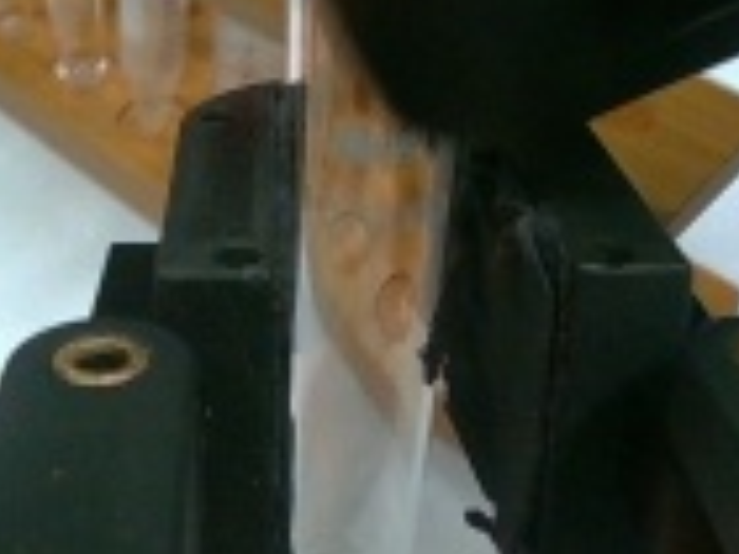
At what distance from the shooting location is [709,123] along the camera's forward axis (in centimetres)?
18.8

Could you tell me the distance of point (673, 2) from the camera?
0.218 ft

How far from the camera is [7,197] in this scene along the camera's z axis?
0.287 m

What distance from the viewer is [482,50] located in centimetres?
6.8

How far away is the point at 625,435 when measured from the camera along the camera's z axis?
7.6 cm

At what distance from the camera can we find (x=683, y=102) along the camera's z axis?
0.190m

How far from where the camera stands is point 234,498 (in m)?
0.084
